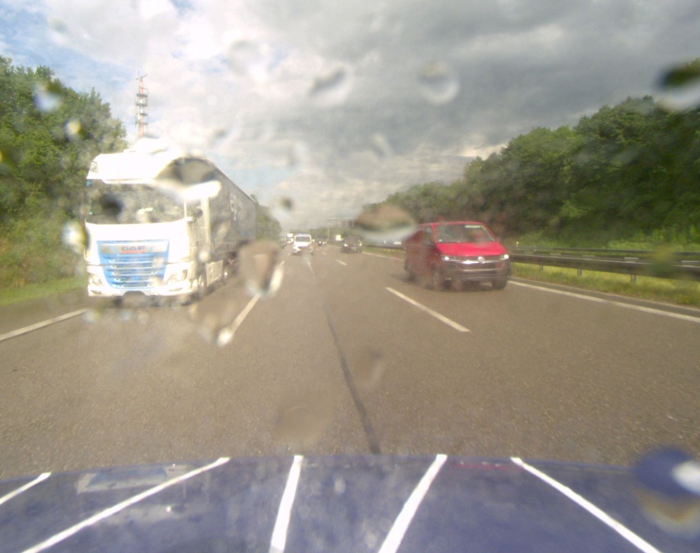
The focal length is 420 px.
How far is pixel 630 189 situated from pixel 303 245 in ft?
119

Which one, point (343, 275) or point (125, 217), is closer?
point (125, 217)

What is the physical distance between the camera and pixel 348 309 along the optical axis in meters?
9.61

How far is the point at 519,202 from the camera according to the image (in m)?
68.4

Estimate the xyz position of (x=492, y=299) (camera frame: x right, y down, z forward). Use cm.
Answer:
(333, 51, 1081)

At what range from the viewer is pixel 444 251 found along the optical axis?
41.9 feet

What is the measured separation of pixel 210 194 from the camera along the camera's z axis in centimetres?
1201

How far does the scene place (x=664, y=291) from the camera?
1035 cm

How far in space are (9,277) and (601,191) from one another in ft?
192

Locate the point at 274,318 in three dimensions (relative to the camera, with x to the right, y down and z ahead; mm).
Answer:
(-1664, 864, 8831)

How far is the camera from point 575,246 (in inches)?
1838

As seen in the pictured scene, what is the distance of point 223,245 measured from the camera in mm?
13837

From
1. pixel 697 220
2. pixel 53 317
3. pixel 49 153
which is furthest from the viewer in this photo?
pixel 697 220

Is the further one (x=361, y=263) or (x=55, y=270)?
(x=361, y=263)

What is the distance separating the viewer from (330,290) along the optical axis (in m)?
13.2

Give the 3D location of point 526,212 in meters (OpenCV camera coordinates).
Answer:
(26.86, -10.33, 69.82)

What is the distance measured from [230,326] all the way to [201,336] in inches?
34.9

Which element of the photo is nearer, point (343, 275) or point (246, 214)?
point (343, 275)

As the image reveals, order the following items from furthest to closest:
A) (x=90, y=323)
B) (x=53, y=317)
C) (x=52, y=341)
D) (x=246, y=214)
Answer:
(x=246, y=214) > (x=53, y=317) > (x=90, y=323) > (x=52, y=341)

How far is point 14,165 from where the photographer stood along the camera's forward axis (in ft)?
74.6

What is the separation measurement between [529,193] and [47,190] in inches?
2429

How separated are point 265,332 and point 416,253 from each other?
24.1ft

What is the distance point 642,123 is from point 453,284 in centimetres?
5327
